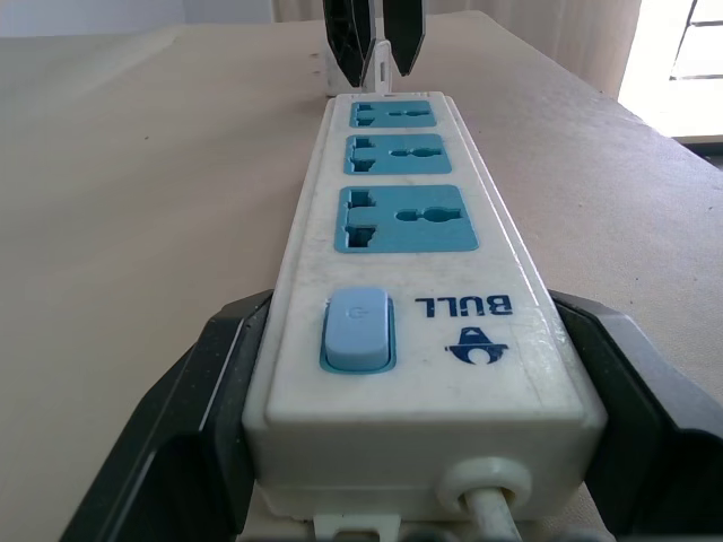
width (the blue switch)	1 cm
